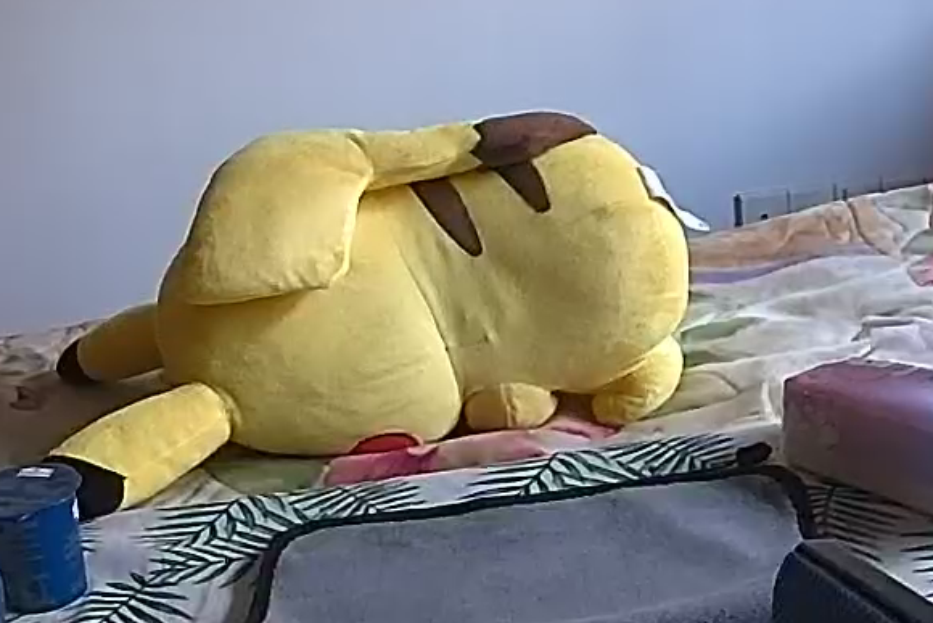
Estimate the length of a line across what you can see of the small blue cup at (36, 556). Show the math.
Real span ≈ 8.2 cm
Edge pixels: (16, 469), (49, 611)
Span in pixels = √((49 - 16)² + (611 - 469)²) = 146 px
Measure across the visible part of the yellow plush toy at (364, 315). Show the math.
Real span ≈ 22.0 cm
Edge pixels: (333, 132), (385, 433)
Span in pixels = √((385 - 333)² + (433 - 132)²) = 305 px
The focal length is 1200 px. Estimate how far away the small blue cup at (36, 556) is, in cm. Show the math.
Distance = focal length · real span / span in pixels = 1200 · 8.2 / 146 = 67.4 cm
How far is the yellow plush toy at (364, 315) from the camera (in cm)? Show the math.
Distance = focal length · real span / span in pixels = 1200 · 22.0 / 305 = 86.6 cm
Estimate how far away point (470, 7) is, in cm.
183.6
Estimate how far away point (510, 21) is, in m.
1.843
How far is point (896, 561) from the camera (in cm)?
57.7
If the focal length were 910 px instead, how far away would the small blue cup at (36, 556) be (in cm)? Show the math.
Distance = focal length · real span / span in pixels = 910 · 8.2 / 146 = 51.1 cm
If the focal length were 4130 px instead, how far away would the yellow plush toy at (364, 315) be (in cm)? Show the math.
Distance = focal length · real span / span in pixels = 4130 · 22.0 / 305 = 297.9 cm
